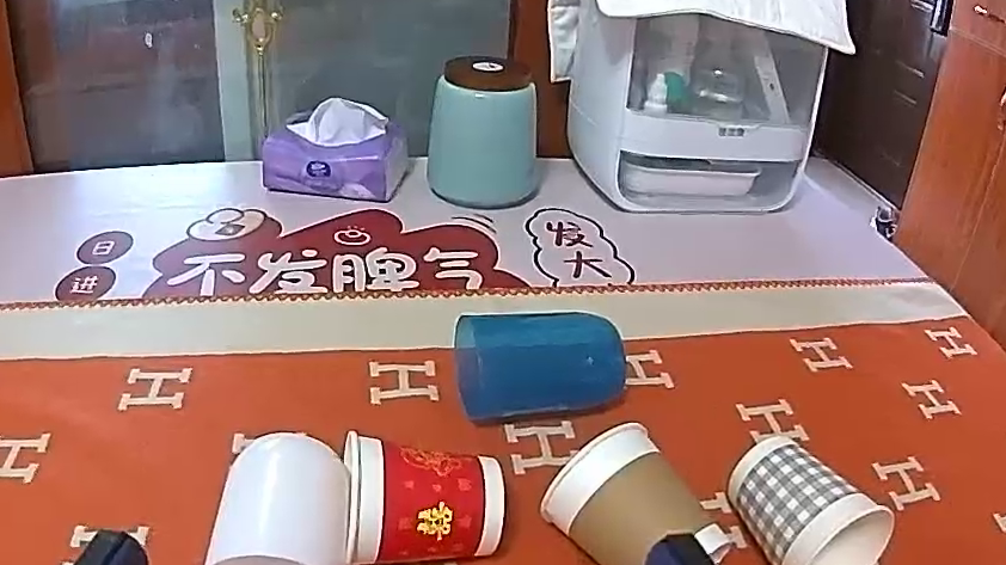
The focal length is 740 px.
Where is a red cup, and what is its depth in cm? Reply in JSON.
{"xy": [430, 514], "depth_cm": 34.9}
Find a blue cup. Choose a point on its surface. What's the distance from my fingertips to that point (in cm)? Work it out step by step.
Where the fingertips would meet: pixel (398, 523), depth ~ 13.1 cm
Blue cup: pixel (538, 364), depth ~ 45.2 cm
Ahead = object depth - fingertip depth = 45.2 - 13.1 = 32.1 cm
Right of the fingertips ~ 8.6 cm
Down from the fingertips ~ -1.4 cm
Total distance = sqrt(ahead**2 + right**2 + down**2) = sqrt(32.1**2 + 8.6**2 + (-1.4)**2) = 33.3 cm
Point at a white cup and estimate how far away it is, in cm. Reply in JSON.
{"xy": [275, 532], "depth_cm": 32.7}
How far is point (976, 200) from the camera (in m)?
1.704
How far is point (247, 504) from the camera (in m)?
0.343
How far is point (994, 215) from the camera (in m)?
1.635
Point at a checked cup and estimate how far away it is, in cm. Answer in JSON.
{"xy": [807, 520], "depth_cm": 32.9}
